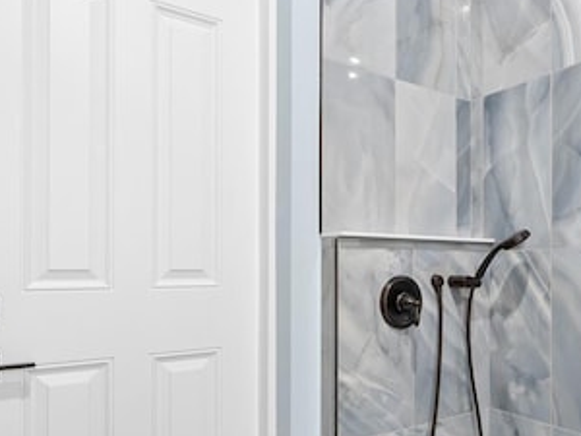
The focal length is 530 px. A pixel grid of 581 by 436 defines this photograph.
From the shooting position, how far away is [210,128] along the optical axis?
1640 millimetres

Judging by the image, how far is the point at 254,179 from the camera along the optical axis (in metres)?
1.70

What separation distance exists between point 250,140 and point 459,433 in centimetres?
124

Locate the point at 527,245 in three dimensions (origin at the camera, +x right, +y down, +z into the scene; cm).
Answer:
(84, 10, 175)

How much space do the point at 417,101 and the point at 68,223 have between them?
118cm

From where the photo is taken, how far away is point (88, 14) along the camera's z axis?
4.92 feet

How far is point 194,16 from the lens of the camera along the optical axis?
164 centimetres

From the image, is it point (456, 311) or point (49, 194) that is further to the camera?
point (456, 311)

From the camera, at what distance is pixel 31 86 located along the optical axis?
4.68ft

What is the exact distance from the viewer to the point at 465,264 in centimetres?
183

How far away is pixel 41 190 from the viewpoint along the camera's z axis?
1426 millimetres

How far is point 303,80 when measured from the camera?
1625mm

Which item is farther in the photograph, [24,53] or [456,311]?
[456,311]

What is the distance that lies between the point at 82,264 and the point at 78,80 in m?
0.48

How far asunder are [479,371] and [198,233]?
111 cm

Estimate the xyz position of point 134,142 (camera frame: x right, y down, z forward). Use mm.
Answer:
(-410, -200, 1532)

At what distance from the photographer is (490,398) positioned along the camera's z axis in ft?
6.07

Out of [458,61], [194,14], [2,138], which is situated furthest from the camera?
[458,61]

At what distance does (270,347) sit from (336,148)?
0.65 m

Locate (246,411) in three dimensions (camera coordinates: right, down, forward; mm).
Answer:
(-124, 602, 1634)

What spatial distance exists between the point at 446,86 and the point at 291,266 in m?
0.93

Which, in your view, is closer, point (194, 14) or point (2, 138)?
point (2, 138)

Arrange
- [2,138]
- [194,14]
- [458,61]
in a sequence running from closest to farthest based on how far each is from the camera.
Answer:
[2,138], [194,14], [458,61]
